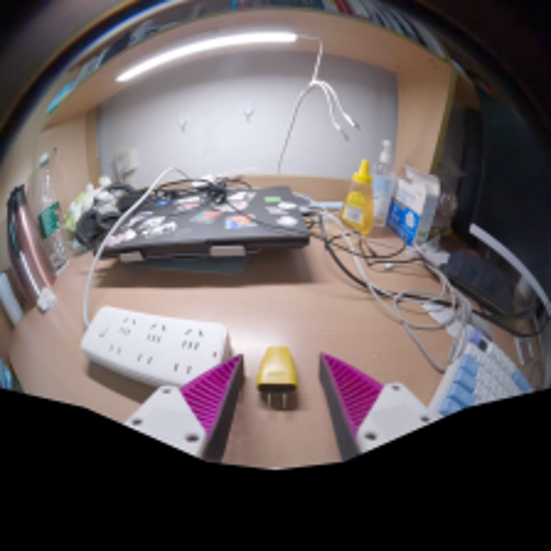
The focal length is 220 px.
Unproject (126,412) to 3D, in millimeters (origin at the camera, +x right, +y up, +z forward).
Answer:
(-144, -133, 133)

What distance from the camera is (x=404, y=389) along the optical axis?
0.283 feet

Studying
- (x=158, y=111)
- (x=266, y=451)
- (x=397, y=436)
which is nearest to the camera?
(x=397, y=436)

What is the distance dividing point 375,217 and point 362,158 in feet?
0.957

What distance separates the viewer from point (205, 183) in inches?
16.99

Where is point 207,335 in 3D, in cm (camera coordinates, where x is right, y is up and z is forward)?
(-6.2, -5.6, 18.5)

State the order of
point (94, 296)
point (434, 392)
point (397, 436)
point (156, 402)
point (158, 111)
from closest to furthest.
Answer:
point (397, 436)
point (156, 402)
point (434, 392)
point (94, 296)
point (158, 111)

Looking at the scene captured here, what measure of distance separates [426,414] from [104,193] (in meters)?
0.680

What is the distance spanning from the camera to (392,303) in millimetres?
256

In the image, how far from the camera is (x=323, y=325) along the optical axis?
0.232 metres

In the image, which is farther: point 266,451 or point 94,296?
point 94,296

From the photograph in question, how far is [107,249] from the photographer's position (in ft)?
0.843

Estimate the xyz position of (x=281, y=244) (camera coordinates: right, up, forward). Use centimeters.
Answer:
(0.7, 3.8, 27.3)

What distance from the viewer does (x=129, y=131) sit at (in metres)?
0.482

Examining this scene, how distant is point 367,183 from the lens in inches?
13.70

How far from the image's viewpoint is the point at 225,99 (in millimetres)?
469

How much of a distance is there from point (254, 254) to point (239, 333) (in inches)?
6.08

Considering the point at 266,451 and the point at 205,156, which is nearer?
the point at 266,451

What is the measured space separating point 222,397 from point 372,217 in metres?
0.403

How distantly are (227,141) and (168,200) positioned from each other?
0.998ft

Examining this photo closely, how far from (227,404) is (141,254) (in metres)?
0.254

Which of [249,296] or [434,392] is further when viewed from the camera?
[249,296]

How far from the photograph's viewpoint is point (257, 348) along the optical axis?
0.209 m
